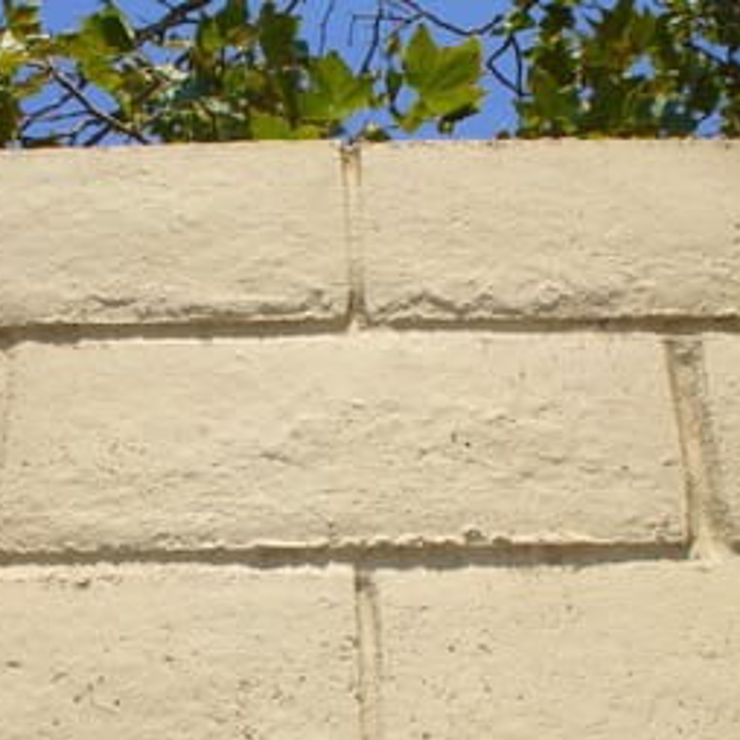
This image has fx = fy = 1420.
Query: What depth would a depth sensor at the camera report for the spot at pixel column 109, row 656, in mm? Spell it out.
Result: Seven hundred ninety-eight millimetres.
Query: What depth would a depth sensor at the camera report for the individual brick seen at column 342, row 441, in mm? Spell it out.
Result: Eight hundred thirty-two millimetres.
Query: What depth would a depth sensor at the camera report for the spot at pixel column 563, row 589, in mm? Spell it out.
Result: Eight hundred eleven millimetres.
Query: What depth would a depth sensor at the camera report for the spot at pixel column 185, row 438, in mm? Spell it out.
Result: Eight hundred thirty-four millimetres.
Query: What depth would a depth sensor at the camera report for the spot at pixel column 659, row 292, in mm? Spell it out.
Result: Eight hundred sixty-eight millimetres.
Query: Let me check the distance from the spot at pixel column 109, row 656 to the individual brick seen at column 342, row 441. (in mm) Spell it out.
Result: One hundred eighty-three millimetres.
Query: Between the spot at pixel column 563, row 589 and the spot at pixel column 659, row 292, what's the distance, in mm? Spell it out.
Result: Two hundred millimetres.
